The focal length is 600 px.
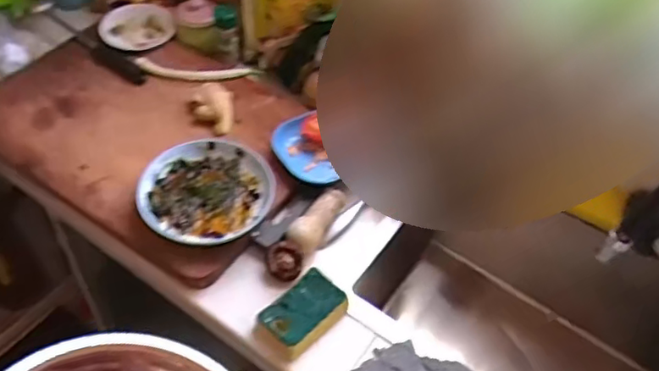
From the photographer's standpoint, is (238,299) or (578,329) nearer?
(238,299)

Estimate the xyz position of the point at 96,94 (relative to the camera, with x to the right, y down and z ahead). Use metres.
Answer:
(-0.370, -0.144, 0.957)

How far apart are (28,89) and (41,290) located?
792mm

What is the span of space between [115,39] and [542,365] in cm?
92.0

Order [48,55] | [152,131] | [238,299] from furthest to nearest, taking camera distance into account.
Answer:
1. [48,55]
2. [152,131]
3. [238,299]

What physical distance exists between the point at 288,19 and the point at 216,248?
1.452ft

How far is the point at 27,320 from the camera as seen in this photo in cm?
149.5

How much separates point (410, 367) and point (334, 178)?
29.1 centimetres

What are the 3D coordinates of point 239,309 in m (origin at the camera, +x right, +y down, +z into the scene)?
(-0.114, 0.156, 0.760)

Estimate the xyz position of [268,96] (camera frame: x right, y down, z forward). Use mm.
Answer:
(-98, -143, 978)

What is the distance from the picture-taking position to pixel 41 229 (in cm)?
154.4

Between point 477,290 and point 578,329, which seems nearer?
point 578,329

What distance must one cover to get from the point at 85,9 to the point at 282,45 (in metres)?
0.413

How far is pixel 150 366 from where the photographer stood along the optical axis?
450 millimetres

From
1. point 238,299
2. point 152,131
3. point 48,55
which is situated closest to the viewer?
point 238,299

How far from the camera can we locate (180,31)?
1055 millimetres

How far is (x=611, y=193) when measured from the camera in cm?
104.2

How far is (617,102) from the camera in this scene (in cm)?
97.2

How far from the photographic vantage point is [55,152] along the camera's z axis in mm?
866

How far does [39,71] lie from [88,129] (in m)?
0.164

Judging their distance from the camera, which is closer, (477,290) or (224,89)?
(224,89)

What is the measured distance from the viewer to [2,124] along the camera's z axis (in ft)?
2.925

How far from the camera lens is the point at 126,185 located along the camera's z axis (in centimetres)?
84.5
